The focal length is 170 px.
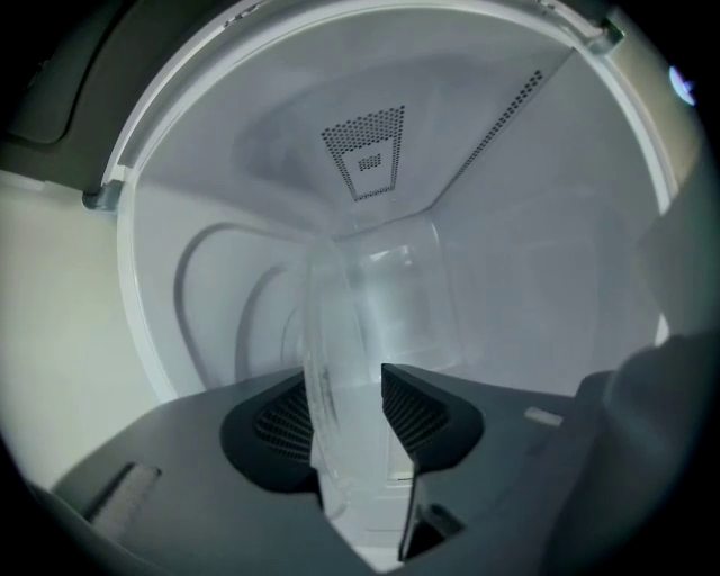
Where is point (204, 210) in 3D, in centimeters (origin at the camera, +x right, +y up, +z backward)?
(-7.9, 4.0, -6.6)

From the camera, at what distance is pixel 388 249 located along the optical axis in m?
0.271

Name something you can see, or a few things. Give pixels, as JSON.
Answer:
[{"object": "clear glass turntable plate", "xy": [383, 303]}]

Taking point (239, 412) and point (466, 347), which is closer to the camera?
point (239, 412)

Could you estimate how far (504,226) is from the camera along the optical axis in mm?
113

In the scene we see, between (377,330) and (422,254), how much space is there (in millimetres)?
148

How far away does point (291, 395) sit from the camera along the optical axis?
2.80 inches

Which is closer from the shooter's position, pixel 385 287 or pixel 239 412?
pixel 239 412

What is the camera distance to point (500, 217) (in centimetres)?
11.5

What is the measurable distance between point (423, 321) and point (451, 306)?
5.3 cm

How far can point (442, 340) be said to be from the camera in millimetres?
266

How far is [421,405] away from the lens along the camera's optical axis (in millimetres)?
60

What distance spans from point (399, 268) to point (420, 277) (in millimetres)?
36

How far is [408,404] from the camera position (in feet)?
0.229

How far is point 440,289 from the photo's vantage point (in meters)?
0.260

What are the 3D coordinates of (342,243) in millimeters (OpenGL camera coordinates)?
(-22, 72, -277)

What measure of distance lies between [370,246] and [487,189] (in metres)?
0.186
